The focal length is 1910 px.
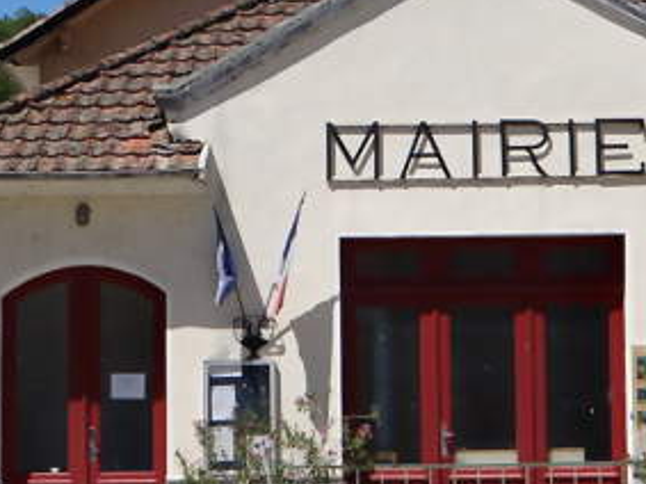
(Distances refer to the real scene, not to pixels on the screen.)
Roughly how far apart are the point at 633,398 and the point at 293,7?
5.09 m

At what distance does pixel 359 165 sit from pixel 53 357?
3.38 m

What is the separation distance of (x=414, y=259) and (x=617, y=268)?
191cm

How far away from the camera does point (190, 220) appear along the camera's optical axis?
17.6 meters

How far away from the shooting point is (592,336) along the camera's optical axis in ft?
58.8

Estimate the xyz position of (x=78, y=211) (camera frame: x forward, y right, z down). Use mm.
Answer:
(17720, -2248, -286)

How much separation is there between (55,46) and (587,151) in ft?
28.5

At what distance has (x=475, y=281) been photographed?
58.8 feet

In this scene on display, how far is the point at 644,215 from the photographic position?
1752cm

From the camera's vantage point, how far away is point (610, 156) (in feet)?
57.6

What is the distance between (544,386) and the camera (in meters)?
17.9

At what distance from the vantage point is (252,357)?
57.4ft

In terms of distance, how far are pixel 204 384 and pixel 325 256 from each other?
1599mm

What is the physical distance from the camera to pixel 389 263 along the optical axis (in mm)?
17974

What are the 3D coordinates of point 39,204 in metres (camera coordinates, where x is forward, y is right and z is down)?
(17.72, -2.60, -0.35)

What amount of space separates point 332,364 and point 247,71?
280 cm

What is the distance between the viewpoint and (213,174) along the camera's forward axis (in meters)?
17.6

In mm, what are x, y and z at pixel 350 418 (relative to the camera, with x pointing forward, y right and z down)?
(17612, 253, 1623)
